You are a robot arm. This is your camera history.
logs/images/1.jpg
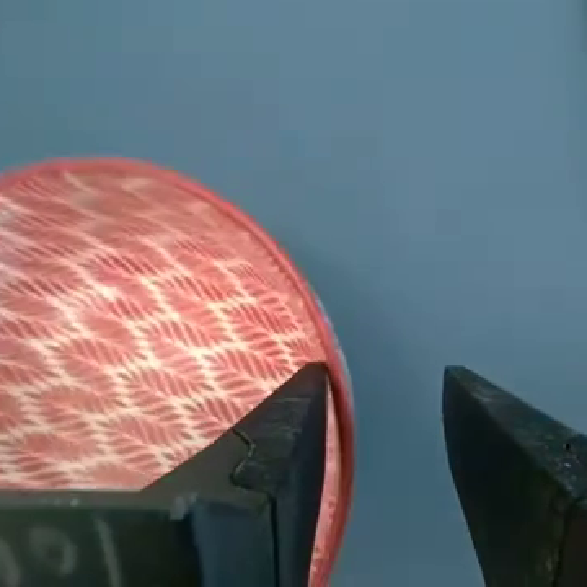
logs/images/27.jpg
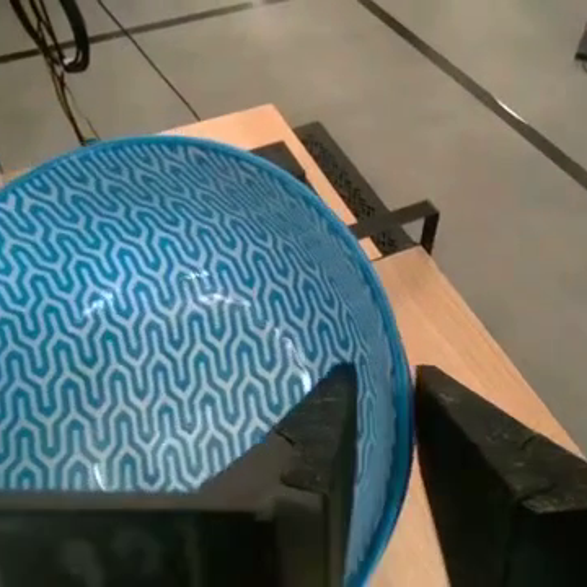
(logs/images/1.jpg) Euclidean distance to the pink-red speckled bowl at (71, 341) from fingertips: 9.9 cm
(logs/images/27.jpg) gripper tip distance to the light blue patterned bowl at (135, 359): 7.6 cm
